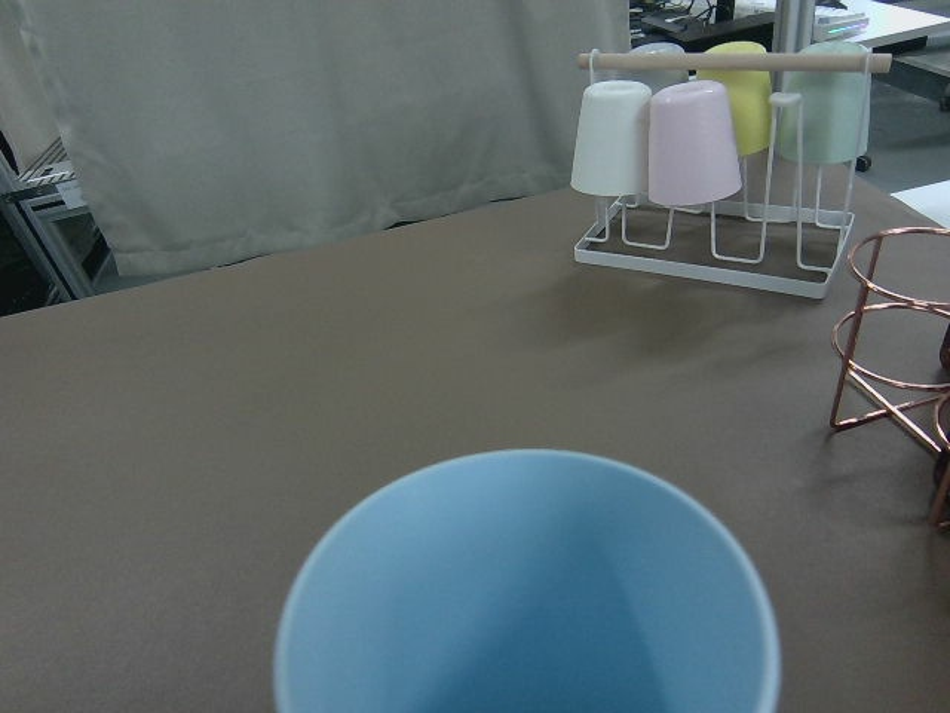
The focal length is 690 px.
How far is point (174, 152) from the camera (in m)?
1.268
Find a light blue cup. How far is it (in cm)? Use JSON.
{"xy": [506, 580], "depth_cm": 15.9}
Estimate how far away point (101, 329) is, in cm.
72.5
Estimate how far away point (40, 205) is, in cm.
129.3
